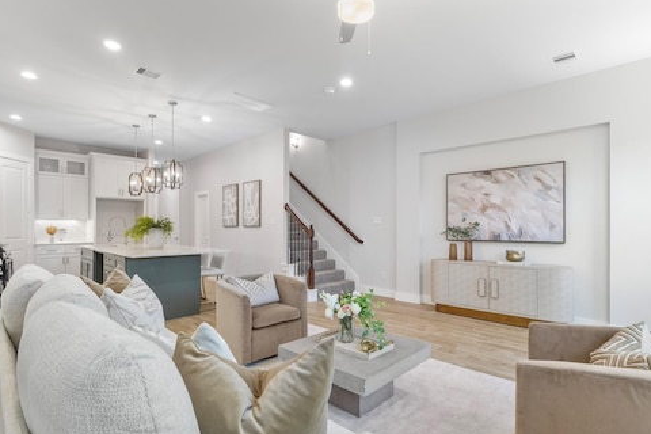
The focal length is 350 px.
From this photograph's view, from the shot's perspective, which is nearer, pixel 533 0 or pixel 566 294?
pixel 533 0

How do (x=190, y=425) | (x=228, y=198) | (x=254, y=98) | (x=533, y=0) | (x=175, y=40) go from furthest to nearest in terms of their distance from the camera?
(x=228, y=198) > (x=254, y=98) > (x=175, y=40) > (x=533, y=0) > (x=190, y=425)

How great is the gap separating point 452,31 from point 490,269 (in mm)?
2820

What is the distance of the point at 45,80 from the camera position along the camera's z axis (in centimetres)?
429

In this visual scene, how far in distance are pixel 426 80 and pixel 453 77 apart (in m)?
0.30

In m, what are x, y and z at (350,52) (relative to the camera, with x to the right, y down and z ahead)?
(0.25, -1.61, 3.54)

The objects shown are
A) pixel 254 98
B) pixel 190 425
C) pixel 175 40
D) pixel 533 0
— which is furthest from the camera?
pixel 254 98

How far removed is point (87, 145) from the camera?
25.0 feet

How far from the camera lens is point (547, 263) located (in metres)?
4.35

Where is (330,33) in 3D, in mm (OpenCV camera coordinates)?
(47, -1614, 3189)

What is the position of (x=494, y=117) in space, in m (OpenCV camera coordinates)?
(2.26, -1.32, 4.73)

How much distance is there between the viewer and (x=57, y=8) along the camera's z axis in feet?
9.47

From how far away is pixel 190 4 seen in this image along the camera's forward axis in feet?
9.27

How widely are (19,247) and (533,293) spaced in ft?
26.6

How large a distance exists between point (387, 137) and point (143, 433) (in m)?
5.99

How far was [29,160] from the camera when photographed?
21.3 ft

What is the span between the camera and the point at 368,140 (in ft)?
21.1

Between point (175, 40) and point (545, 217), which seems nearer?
point (175, 40)

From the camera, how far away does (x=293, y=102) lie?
4.97 metres

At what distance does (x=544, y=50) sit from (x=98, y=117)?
20.0ft

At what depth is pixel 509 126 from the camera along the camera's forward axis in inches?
181

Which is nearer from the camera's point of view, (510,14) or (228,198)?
(510,14)

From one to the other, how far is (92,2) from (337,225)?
489cm
